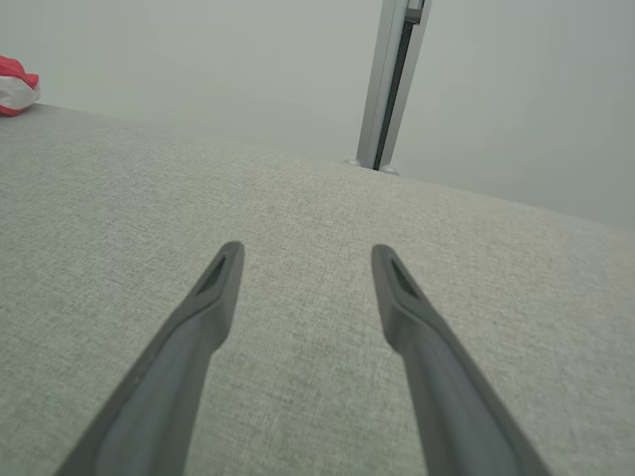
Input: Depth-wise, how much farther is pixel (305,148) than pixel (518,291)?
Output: 44.1 cm
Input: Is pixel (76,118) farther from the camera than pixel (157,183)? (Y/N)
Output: Y
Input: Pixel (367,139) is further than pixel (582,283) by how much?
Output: 38.7 cm
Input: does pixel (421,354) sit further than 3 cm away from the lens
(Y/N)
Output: Y
